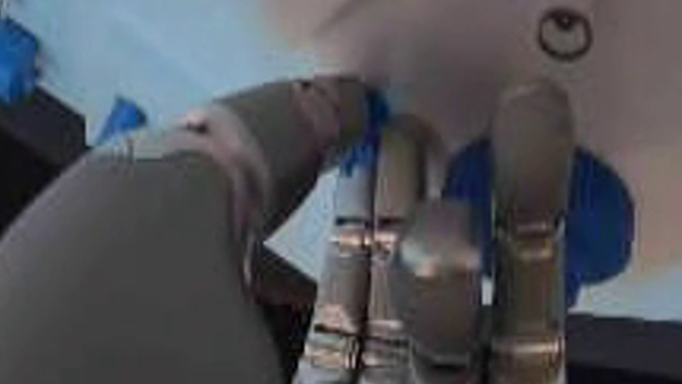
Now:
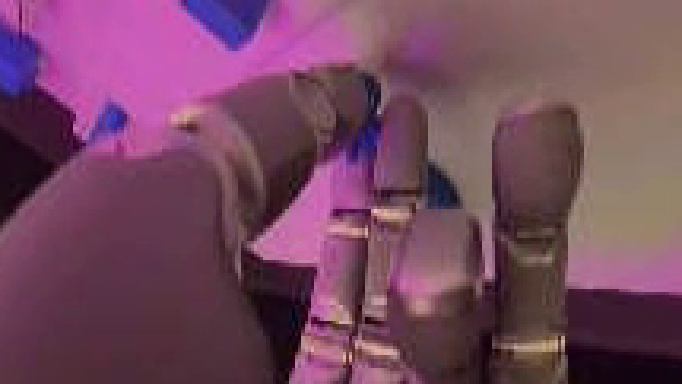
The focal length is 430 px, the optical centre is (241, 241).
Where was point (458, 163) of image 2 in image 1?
[652, 163]
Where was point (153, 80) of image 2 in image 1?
[174, 60]
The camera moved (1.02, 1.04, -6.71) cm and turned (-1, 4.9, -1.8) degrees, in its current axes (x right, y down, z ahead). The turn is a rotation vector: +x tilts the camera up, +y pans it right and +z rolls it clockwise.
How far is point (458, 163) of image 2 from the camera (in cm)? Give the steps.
Same point in image 1: (652, 163)
Lens distortion: too large to triangulate
Estimated depth ≈ 14.8 cm
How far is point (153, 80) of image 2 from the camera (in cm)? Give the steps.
Same point in image 1: (174, 60)
Lens distortion: too large to triangulate
Estimated depth ≈ 21.4 cm
